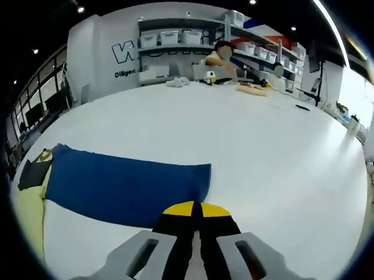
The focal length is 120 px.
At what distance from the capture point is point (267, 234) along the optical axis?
0.090 metres

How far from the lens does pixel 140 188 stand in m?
0.142

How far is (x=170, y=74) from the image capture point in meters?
2.167

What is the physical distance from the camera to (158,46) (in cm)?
133.2

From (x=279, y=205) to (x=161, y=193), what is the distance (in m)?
0.151

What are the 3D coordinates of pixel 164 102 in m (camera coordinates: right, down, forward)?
(-0.108, -0.164, 0.434)

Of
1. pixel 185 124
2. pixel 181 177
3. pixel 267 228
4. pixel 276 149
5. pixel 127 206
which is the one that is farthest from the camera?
pixel 185 124

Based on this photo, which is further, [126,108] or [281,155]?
[126,108]

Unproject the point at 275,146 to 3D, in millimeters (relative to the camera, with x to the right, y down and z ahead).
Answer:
(168, 1, 214)

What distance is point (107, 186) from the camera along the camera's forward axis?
5.56 inches

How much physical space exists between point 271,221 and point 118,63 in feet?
9.156

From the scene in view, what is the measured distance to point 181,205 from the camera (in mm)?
101

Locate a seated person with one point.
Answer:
(222, 55)

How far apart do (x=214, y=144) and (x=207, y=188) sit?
0.322ft

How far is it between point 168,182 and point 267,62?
11.278ft

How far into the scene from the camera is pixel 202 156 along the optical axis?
19.5 centimetres

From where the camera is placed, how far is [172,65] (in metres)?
2.069

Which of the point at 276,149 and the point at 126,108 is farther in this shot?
the point at 126,108
